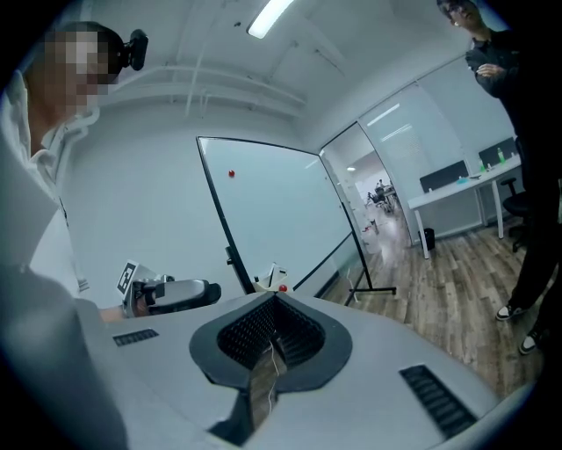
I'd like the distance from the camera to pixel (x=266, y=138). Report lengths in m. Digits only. 2.034
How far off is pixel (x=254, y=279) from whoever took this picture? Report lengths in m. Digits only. 0.533
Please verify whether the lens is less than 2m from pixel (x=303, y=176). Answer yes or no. yes
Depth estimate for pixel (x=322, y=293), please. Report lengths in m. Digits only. 1.777
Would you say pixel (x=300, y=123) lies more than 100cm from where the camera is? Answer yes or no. yes
